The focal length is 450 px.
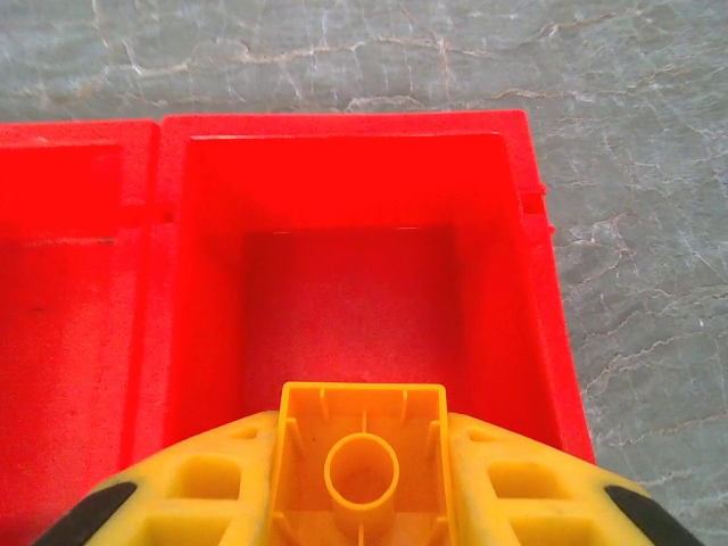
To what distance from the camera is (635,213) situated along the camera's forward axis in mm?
224

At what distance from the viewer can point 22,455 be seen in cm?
18.0

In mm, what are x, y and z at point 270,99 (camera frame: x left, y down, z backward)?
(53, -91, -237)

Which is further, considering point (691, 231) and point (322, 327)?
point (691, 231)

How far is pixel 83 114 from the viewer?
23.1 centimetres

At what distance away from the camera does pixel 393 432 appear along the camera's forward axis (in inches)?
3.33

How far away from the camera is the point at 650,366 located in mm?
202

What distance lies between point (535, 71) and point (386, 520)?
248mm

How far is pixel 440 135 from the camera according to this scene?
140 millimetres

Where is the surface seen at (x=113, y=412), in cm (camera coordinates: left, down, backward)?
(6.6, 3.7, -11.4)

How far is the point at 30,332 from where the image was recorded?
19.4 cm

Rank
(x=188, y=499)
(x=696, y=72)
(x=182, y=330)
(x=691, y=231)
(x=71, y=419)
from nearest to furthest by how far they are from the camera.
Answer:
(x=188, y=499)
(x=182, y=330)
(x=71, y=419)
(x=691, y=231)
(x=696, y=72)

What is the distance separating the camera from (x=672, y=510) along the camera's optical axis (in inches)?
7.27

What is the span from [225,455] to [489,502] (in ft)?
0.14

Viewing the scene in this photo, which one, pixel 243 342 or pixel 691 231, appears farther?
pixel 691 231

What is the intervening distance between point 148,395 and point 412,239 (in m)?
0.13

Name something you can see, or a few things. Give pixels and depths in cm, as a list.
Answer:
- orange-yellow lego [362, 461]: 8.1 cm

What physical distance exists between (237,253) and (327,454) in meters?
0.13
